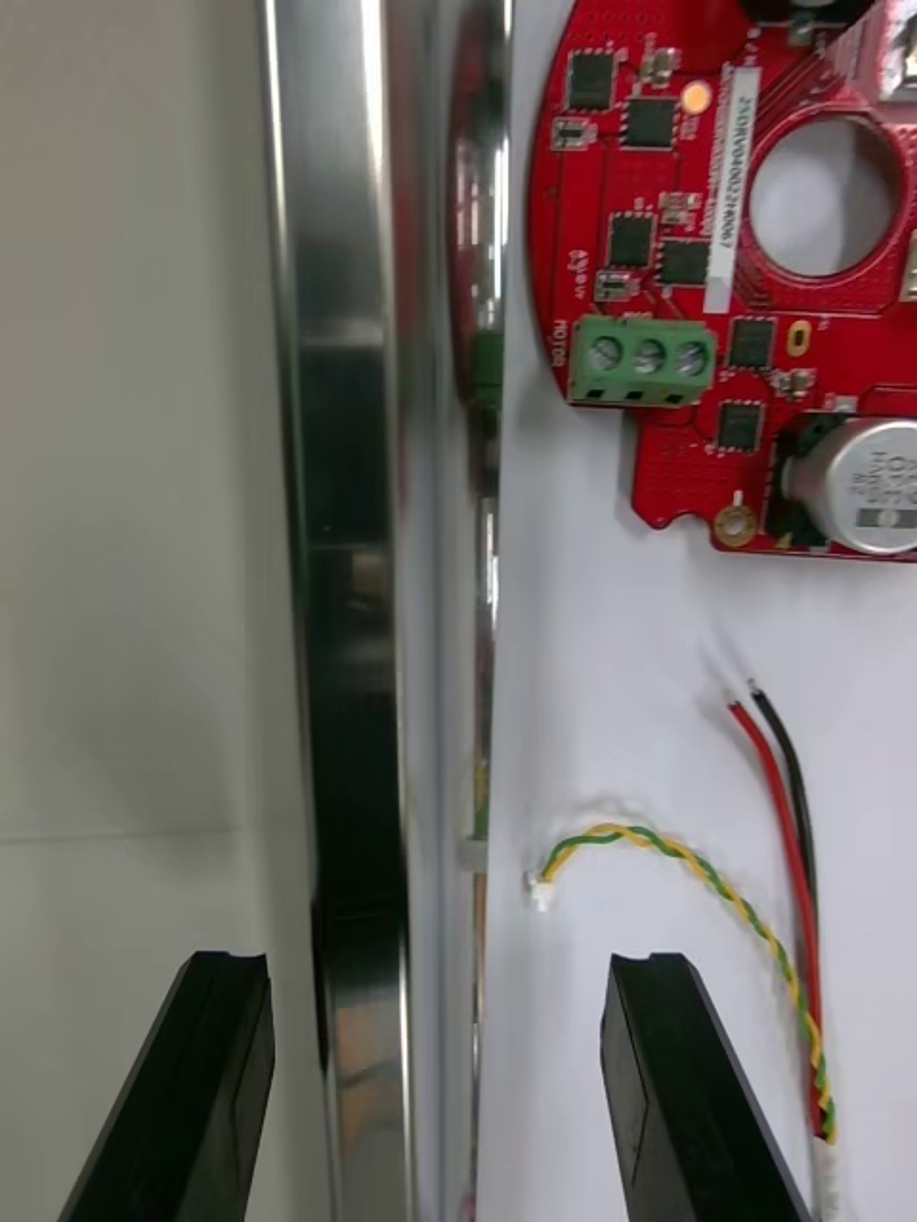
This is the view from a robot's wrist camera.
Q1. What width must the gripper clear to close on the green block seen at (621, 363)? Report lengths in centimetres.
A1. ~1.1 cm

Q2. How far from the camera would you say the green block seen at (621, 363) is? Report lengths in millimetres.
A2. ~88 mm

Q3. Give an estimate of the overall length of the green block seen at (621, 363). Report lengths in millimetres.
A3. ~17 mm

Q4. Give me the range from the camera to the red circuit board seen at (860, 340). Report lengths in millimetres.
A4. ~98 mm

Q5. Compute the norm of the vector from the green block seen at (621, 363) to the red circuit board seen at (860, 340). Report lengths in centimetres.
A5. ~3.6 cm

